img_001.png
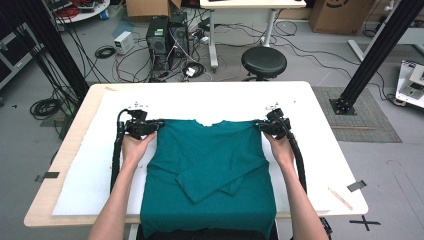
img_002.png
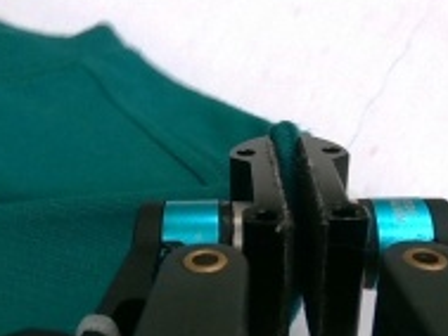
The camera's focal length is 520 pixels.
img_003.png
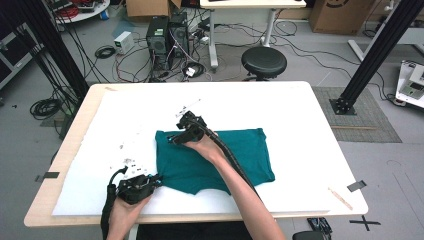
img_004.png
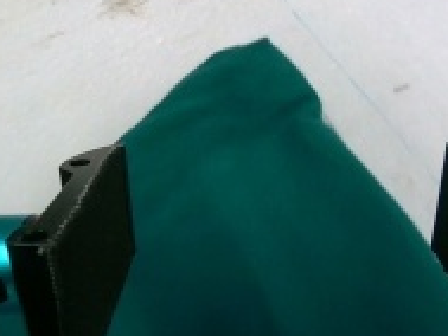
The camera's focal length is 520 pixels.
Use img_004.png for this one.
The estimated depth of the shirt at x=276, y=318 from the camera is 5.2 inches.
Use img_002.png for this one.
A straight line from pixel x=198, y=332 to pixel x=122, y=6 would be 7.2 inches long.
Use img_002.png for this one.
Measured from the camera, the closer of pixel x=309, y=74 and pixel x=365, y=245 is pixel x=365, y=245.
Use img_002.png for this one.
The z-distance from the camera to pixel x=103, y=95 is 7.0 inches.
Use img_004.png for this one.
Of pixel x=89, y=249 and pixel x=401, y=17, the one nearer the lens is pixel x=89, y=249.
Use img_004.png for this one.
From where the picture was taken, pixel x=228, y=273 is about 5.6 inches away.
